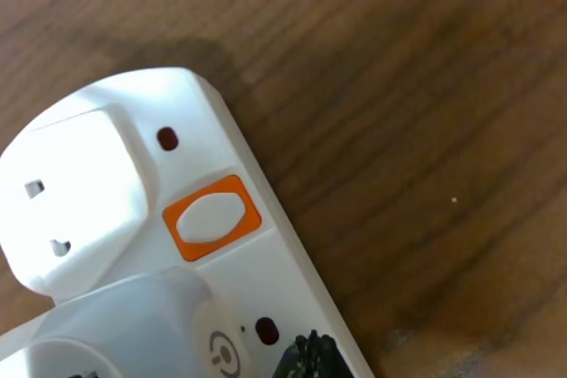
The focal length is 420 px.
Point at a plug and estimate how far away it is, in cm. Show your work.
Pixel: (66, 197)
Edges: (35, 129), (100, 277)
Size in the image = √((100 − 35)² + (277 − 129)²) = 162 px
Actual size ≈ 4.4 cm
Distance from the camera = focal length × actual size ÷ size in the image = 420 × 4.4 ÷ 162 = 11.4 cm
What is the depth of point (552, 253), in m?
0.105
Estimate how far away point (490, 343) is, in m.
0.109
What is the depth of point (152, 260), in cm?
10.5
